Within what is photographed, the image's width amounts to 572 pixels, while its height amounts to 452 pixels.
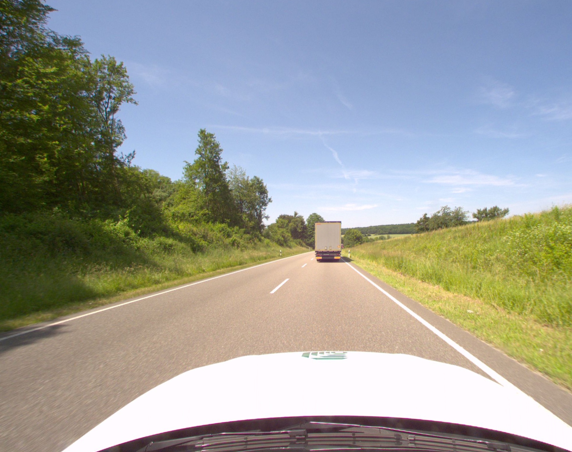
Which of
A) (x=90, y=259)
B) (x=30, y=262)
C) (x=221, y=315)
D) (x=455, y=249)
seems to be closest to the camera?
(x=221, y=315)

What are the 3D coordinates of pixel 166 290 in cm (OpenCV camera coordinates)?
(-410, 228, 1033)

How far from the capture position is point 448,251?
1630cm

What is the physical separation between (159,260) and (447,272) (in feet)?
55.0

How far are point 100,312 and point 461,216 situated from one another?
7768cm

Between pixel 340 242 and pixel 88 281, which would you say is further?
pixel 340 242

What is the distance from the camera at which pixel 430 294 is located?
302 inches

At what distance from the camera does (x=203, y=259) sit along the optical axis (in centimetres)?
2439

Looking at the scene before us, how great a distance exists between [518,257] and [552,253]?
78.7 inches

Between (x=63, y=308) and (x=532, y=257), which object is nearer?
(x=63, y=308)

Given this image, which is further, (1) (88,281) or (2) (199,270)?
(2) (199,270)

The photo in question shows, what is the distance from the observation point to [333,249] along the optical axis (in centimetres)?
2567

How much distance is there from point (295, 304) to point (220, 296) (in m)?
2.79

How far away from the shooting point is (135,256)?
18131 mm

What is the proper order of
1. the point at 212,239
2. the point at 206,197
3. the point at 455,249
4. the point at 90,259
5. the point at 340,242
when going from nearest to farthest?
the point at 90,259
the point at 455,249
the point at 340,242
the point at 212,239
the point at 206,197

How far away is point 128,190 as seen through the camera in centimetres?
3381

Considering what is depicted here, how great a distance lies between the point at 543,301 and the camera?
4895mm

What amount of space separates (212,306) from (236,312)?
1.18 metres

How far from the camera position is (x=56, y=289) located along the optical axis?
30.9 ft

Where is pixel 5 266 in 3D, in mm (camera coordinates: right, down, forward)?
(-9568, 1429, 10965)

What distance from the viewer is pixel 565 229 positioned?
859 cm

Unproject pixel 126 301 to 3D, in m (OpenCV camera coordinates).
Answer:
(-4.51, 2.17, 8.61)

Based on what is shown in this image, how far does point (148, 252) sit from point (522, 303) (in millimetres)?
20152
